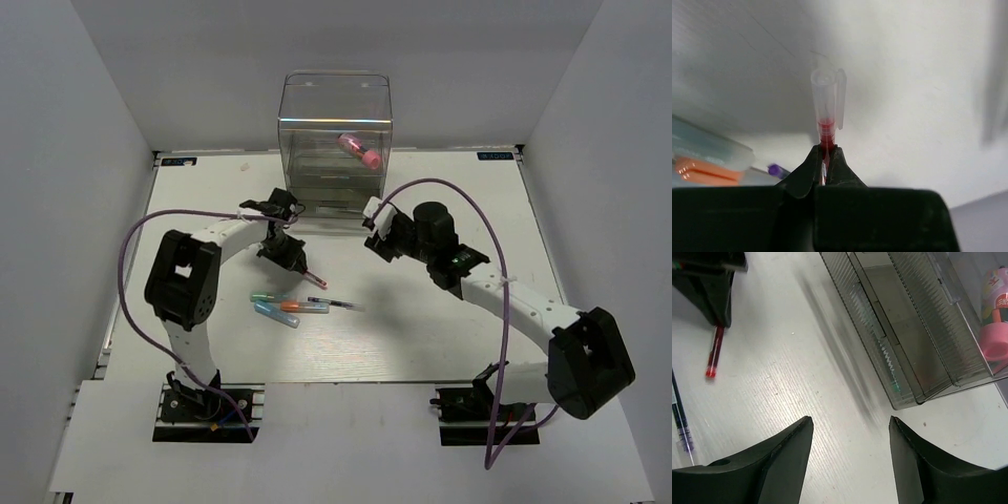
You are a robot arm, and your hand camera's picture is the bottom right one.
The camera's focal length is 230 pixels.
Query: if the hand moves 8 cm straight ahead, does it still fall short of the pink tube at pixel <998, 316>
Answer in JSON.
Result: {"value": true}
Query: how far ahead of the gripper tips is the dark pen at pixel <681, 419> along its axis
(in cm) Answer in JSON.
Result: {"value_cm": 5.2}
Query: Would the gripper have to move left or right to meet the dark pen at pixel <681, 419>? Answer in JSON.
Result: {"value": "left"}
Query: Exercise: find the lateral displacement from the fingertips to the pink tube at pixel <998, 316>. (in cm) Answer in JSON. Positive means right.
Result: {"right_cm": 18.0}
